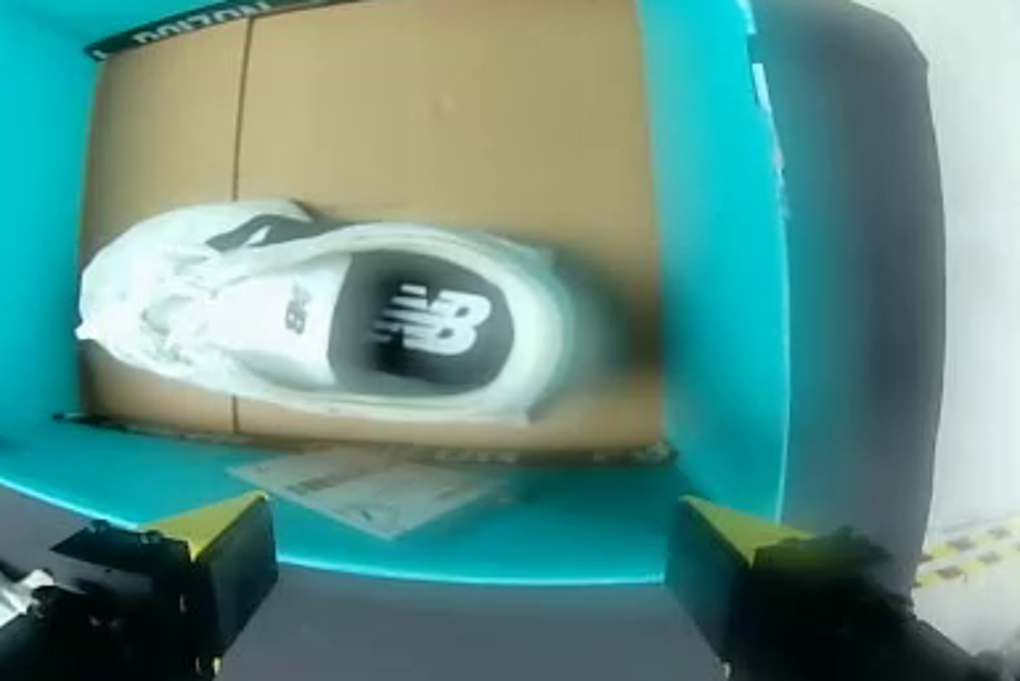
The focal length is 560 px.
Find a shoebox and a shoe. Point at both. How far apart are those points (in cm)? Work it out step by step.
Shoebox: at (464, 17), depth ≈ 30.5 cm
Shoe: at (382, 321), depth ≈ 25.4 cm
Offset across the image ≈ 18.4 cm
Depth offset = 30.5 - 25.4 = 5.1 cm
Total distance = √(offset across the image² + depth offset²) = √(18.4² + 5.1²) = 19.1 cm
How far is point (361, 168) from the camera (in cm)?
31.3
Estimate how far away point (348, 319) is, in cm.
23.0
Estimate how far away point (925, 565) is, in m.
0.279
